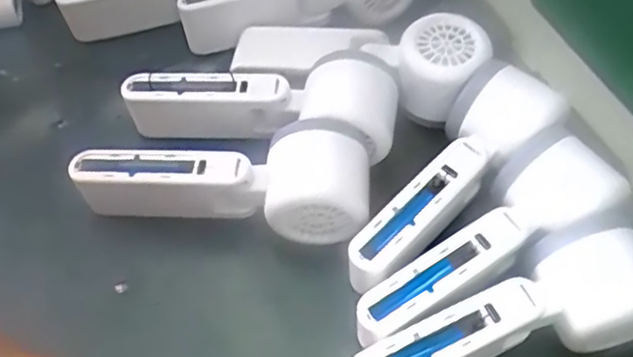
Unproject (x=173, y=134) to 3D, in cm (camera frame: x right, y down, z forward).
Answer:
(-9.2, -2.8, 40.5)

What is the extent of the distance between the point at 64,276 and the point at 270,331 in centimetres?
13.0

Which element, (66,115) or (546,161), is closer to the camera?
(546,161)

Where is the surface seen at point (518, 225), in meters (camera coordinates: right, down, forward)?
(0.106, 0.025, 0.330)

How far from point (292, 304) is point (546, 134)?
0.170m

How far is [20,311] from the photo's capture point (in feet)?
1.206

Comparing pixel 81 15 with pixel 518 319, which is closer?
pixel 518 319

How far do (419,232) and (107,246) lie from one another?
0.183 metres

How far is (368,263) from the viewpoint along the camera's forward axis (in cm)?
32.7

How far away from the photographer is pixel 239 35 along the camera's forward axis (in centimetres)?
43.3

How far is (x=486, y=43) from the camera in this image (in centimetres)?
39.2

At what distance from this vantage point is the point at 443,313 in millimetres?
308

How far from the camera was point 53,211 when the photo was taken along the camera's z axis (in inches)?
15.35

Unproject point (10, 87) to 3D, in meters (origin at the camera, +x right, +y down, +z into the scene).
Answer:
(-0.214, -0.064, 0.443)

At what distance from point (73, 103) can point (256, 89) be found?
142mm

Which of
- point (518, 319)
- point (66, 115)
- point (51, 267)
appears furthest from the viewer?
point (66, 115)

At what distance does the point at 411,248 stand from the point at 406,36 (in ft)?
0.463

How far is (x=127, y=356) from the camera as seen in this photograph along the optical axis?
0.334m

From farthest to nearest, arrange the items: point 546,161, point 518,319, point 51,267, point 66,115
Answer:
point 66,115, point 51,267, point 546,161, point 518,319

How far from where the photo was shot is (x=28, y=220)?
393 mm

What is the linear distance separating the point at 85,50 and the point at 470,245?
1.004 feet

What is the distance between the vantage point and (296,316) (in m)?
0.349

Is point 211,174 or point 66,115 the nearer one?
point 211,174
